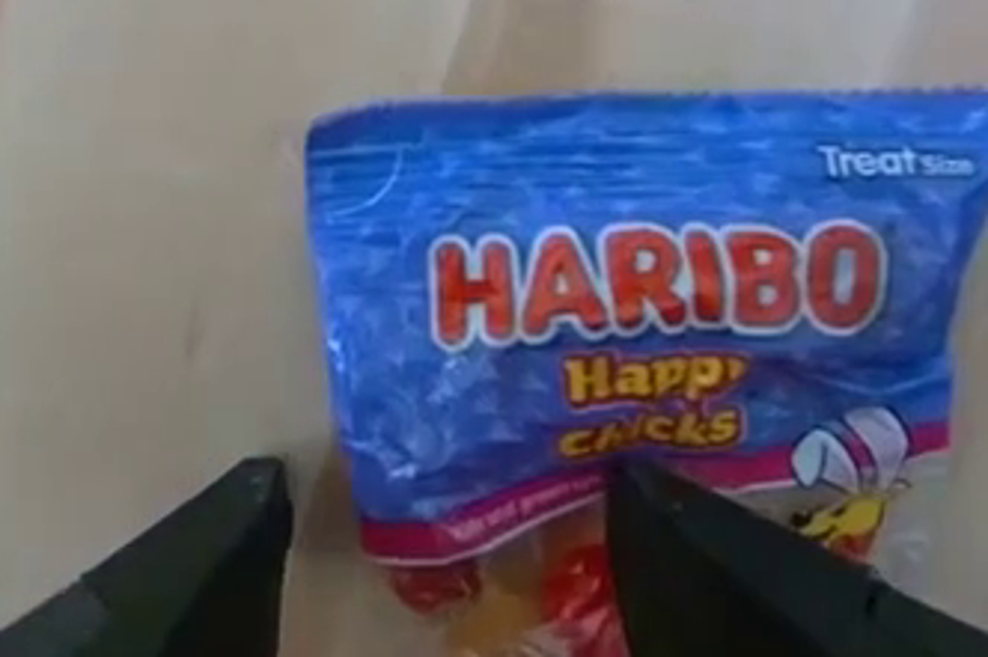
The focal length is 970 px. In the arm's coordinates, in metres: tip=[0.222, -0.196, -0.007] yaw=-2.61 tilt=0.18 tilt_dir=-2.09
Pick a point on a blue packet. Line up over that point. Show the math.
Blue packet: at (650, 408)
Going straight down, the gripper lands at: (448, 498)
Gap right in the picture ≈ 0.019 m
Gap up in the picture ≈ 0.013 m
Picture right, in the arm's axes = (cos(yaw), sin(yaw)) = (cos(-2.61), sin(-2.61)) = (-0.862, -0.507)
Picture up, in the arm's axes = (-sin(yaw), cos(yaw)) = (0.507, -0.862)
Move = gap right · picture right + gap up · picture up = 0.019 · (-0.862, -0.507) + 0.013 · (0.507, -0.862) = (-0.010, -0.021) m
Goal = tip + move = (0.222, -0.196) + (-0.010, -0.021) = (0.212, -0.217) m
Distance to move = √((-0.010)² + (-0.021)²) = 0.023 m
Lined up already (within 0.02 m)? 0.023 ≥ 0.02, so no
